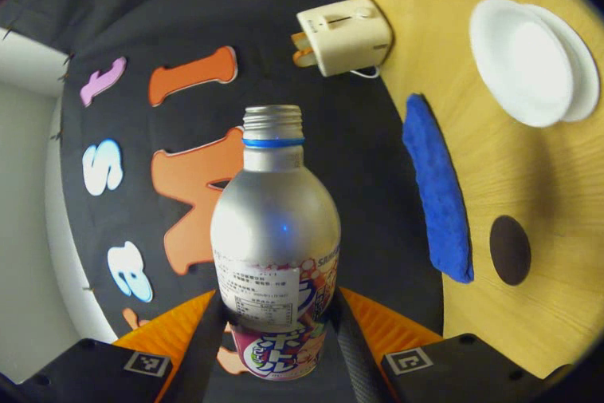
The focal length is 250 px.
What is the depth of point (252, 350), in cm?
11.7
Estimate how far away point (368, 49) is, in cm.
39.5
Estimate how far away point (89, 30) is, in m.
0.67
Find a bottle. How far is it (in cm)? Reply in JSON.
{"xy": [274, 235], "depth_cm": 9.7}
